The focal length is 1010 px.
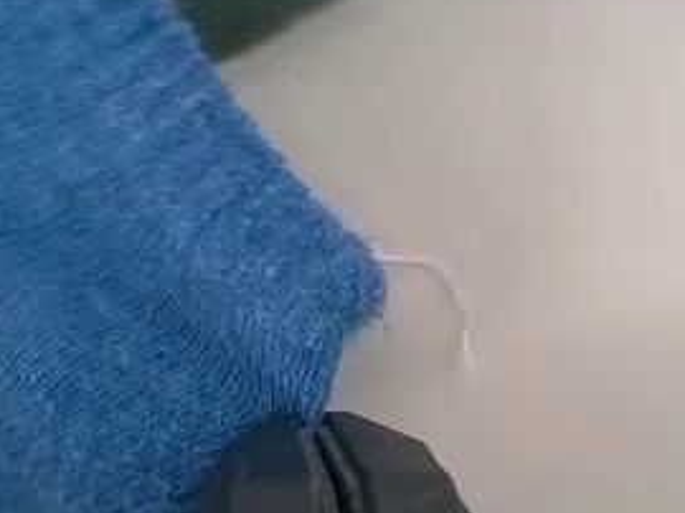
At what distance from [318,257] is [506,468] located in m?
0.028

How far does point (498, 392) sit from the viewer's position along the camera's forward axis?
105 millimetres

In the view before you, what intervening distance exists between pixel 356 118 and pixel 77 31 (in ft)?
0.115

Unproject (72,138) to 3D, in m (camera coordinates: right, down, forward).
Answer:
(-0.029, -0.013, 0.106)

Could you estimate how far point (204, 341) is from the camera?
9.8cm

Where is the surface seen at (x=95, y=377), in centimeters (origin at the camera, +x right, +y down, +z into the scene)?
(-2.4, 1.2, 9.6)

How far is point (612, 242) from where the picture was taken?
0.117 m

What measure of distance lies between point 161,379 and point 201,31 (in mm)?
52

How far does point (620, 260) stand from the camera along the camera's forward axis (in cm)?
11.5

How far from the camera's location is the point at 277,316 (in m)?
0.099

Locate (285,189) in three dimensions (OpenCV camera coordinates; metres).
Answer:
(-0.006, -0.007, 0.107)

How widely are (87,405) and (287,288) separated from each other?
2.3 centimetres

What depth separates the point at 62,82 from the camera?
10.9 centimetres

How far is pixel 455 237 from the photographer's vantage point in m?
0.116

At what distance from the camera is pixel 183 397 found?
96 mm

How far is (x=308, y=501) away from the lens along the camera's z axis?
0.255ft

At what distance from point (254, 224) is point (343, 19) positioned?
0.045 m
